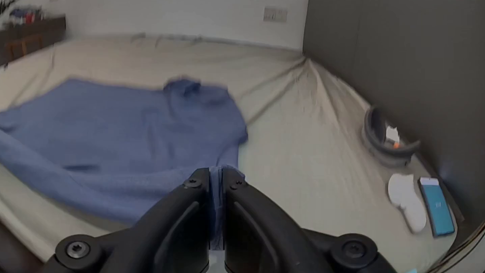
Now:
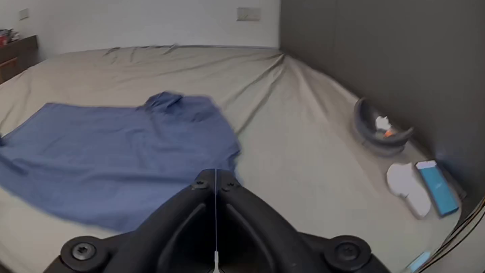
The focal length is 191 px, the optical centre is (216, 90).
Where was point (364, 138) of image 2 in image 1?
[371, 145]
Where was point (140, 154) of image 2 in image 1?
[152, 130]
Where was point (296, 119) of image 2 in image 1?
[307, 119]
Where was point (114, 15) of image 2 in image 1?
[142, 2]
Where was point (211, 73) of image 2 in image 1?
[231, 66]
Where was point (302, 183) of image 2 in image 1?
[304, 178]
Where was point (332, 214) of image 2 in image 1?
[328, 213]
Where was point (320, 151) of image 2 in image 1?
[326, 151]
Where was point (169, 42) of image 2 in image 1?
[193, 33]
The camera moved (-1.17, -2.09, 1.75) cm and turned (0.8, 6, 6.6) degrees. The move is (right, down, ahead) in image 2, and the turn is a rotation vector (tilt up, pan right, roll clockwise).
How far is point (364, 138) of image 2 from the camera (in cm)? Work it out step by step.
Match in image 1: (371, 145)
Lens distortion: too large to triangulate
Estimated depth: about 35.7 cm
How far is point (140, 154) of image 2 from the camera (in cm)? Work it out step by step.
Match in image 1: (152, 130)
Lens distortion: too large to triangulate
Estimated depth: about 36.5 cm
